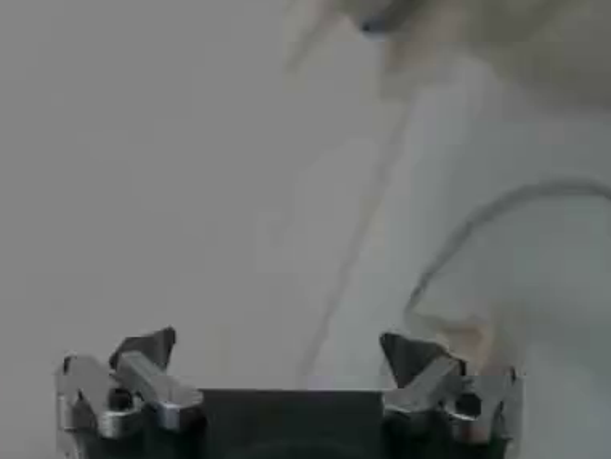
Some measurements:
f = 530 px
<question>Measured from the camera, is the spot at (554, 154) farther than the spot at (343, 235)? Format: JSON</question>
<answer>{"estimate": false}</answer>
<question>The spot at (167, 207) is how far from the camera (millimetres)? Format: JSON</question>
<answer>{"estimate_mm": 610}</answer>
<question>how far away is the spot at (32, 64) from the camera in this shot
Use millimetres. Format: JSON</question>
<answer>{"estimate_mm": 557}</answer>
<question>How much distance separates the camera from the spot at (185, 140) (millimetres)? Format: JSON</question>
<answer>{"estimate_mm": 599}</answer>
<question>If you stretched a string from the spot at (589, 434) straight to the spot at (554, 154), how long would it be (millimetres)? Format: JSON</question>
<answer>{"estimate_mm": 169}</answer>
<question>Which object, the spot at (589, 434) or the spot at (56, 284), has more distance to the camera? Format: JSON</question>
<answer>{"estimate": "spot at (56, 284)"}</answer>
